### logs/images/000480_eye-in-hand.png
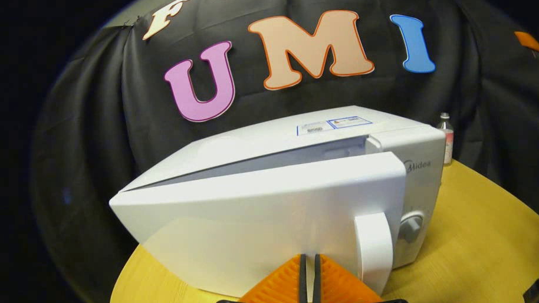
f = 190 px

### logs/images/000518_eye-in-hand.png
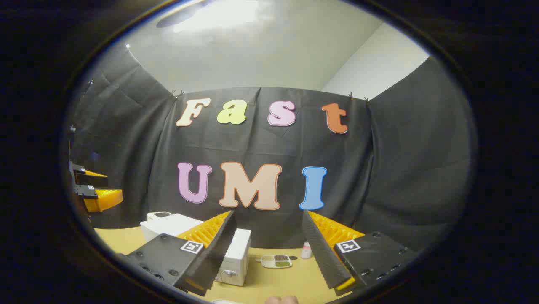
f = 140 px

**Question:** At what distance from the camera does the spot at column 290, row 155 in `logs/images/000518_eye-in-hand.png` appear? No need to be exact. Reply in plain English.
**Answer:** Relative to the camera, the spot at column 290, row 155 in `logs/images/000518_eye-in-hand.png` sits at a depth of 32in.

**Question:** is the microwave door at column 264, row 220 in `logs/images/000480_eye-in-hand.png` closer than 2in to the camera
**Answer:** No.

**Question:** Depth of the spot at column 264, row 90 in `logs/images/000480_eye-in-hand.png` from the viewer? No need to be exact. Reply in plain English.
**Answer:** Seen from the camera, the spot at column 264, row 90 in `logs/images/000480_eye-in-hand.png` lies at a depth of 22in.

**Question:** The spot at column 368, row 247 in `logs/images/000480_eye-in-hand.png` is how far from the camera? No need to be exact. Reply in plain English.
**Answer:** The estimated depth of the spot at column 368, row 247 in `logs/images/000480_eye-in-hand.png` from the camera is 4in.

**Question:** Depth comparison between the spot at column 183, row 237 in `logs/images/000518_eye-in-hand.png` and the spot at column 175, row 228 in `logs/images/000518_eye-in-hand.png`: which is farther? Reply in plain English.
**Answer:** Of the spot at column 183, row 237 in `logs/images/000518_eye-in-hand.png` and the spot at column 175, row 228 in `logs/images/000518_eye-in-hand.png`, the more distant from the viewpoint is the spot at column 175, row 228 in `logs/images/000518_eye-in-hand.png`.

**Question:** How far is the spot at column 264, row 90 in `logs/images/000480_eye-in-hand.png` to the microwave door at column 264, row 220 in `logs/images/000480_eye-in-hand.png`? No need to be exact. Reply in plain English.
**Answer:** The actual distance between the spot at column 264, row 90 in `logs/images/000480_eye-in-hand.png` and the microwave door at column 264, row 220 in `logs/images/000480_eye-in-hand.png` is close to 21in.

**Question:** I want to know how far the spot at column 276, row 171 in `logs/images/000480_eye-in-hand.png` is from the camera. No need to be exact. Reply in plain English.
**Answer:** The distance between the lens and the spot at column 276, row 171 in `logs/images/000480_eye-in-hand.png` is 5in.

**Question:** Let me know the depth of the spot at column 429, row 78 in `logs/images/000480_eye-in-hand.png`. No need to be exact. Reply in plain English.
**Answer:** The distance from the camera to the spot at column 429, row 78 in `logs/images/000480_eye-in-hand.png` is 17in.

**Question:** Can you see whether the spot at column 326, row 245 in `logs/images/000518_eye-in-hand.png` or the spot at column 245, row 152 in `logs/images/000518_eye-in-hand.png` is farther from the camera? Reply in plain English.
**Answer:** Between the spot at column 326, row 245 in `logs/images/000518_eye-in-hand.png` and the spot at column 245, row 152 in `logs/images/000518_eye-in-hand.png`, the object deeper in the scene is the spot at column 245, row 152 in `logs/images/000518_eye-in-hand.png`.

